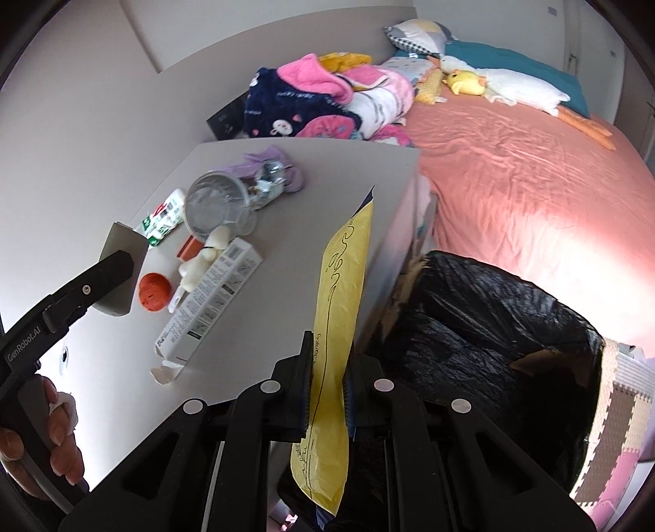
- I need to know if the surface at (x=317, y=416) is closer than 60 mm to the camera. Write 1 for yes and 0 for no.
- 0
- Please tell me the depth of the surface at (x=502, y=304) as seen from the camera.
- Somewhere near 275 mm.
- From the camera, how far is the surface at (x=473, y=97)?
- It's roughly 835 mm from the lens.
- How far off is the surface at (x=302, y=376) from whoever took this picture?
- Looks like 86 mm.
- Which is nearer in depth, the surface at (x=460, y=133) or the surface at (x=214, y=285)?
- Closer: the surface at (x=214, y=285)
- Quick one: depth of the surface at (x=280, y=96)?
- Close to 442 mm.
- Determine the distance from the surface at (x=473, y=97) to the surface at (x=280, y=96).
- I get 1022 mm.
